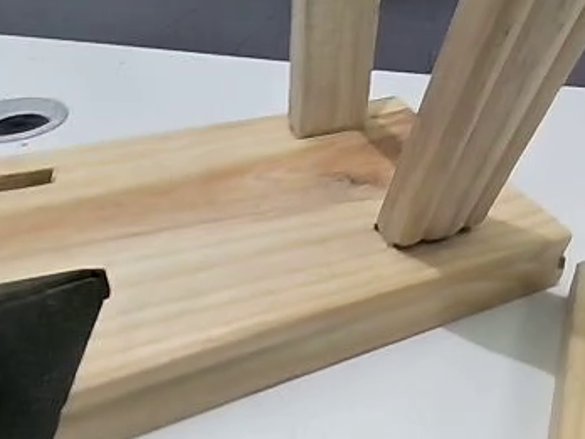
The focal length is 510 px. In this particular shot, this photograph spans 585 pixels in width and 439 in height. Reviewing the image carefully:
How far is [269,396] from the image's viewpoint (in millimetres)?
158

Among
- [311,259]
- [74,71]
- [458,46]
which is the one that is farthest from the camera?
[74,71]

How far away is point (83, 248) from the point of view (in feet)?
0.62

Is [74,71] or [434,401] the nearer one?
[434,401]

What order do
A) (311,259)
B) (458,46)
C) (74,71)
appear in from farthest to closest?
(74,71)
(311,259)
(458,46)

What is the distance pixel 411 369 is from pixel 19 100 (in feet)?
1.01

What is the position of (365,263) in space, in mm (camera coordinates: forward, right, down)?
(177, 26, 15)

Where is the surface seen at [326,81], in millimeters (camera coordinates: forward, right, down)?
(240, 17, -63)

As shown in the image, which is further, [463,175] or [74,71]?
[74,71]

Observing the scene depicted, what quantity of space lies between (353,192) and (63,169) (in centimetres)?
12.5

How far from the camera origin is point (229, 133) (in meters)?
0.26

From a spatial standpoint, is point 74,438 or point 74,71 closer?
point 74,438

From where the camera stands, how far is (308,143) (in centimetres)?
24.9

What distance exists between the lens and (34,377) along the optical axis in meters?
0.08

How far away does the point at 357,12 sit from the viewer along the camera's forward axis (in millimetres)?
224

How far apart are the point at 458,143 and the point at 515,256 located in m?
0.06

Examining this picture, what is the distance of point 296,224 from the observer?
0.20 m

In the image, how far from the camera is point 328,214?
0.20 metres

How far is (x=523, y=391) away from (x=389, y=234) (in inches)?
2.75

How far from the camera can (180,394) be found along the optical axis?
0.503 ft

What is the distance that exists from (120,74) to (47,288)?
333 millimetres

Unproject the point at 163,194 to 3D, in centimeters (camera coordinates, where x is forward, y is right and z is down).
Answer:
(21.6, -5.1, -1.0)

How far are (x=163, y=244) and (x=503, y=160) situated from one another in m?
0.12
